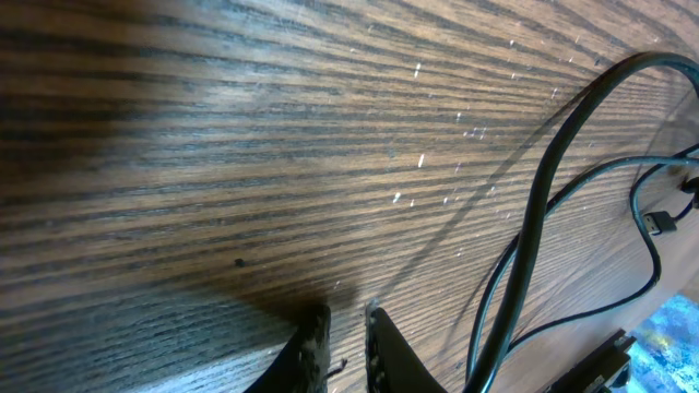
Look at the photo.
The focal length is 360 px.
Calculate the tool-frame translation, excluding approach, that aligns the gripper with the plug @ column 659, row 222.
right 229 mm, down 59 mm
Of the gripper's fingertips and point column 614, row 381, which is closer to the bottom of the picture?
point column 614, row 381
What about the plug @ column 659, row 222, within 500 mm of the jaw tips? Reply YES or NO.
YES
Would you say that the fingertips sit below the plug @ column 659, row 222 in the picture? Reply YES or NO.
YES
